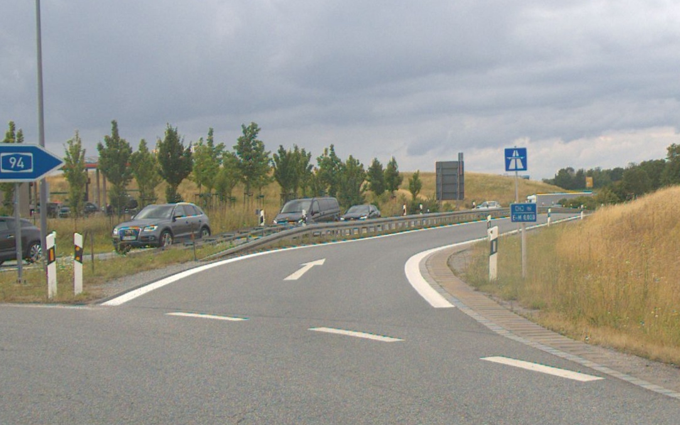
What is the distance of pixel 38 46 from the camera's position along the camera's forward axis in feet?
75.7

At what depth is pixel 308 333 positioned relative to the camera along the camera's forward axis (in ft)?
38.0

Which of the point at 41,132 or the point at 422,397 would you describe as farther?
the point at 41,132

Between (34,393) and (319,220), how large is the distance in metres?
36.7

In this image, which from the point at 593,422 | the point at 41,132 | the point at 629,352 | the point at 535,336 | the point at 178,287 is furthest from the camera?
the point at 41,132

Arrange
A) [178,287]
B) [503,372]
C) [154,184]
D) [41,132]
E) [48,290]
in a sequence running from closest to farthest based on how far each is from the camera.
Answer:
[503,372] < [48,290] < [178,287] < [41,132] < [154,184]

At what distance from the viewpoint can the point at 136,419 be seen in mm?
7264

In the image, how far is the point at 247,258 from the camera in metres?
26.8

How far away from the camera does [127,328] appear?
41.4 ft

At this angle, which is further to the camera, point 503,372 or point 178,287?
point 178,287

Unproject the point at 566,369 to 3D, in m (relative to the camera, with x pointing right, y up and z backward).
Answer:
(1.97, -1.30, -8.76)

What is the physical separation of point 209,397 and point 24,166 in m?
14.6

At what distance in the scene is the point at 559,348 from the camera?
33.1ft

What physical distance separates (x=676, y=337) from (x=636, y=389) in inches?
102

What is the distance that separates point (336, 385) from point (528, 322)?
4.60m

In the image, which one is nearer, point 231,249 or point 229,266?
point 229,266

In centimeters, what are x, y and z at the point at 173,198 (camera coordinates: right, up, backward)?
(-1057, 89, -6530)

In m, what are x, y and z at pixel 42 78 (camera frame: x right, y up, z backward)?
(-6.68, 2.88, -23.15)

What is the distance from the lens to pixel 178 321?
42.6ft

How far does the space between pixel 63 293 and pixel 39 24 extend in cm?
825

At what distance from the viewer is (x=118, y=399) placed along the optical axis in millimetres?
7916

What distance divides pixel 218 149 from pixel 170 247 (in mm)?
48272

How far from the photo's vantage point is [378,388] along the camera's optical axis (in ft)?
26.6
